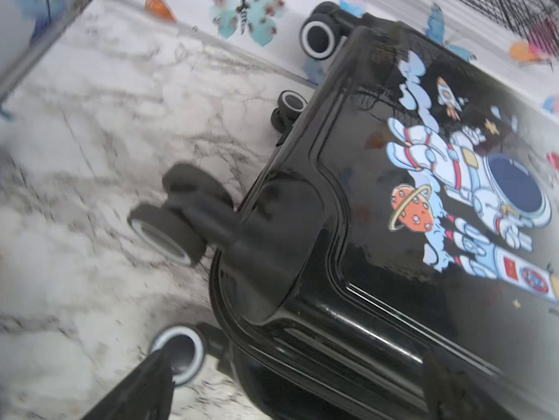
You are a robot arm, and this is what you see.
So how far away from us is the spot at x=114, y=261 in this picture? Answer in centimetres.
33.1 centimetres
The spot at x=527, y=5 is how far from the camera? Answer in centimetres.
44.7 centimetres
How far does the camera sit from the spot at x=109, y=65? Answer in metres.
0.431 metres
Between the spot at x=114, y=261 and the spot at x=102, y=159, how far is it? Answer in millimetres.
128 millimetres
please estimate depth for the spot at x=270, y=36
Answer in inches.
20.7 inches
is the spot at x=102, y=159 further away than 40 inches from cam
nope
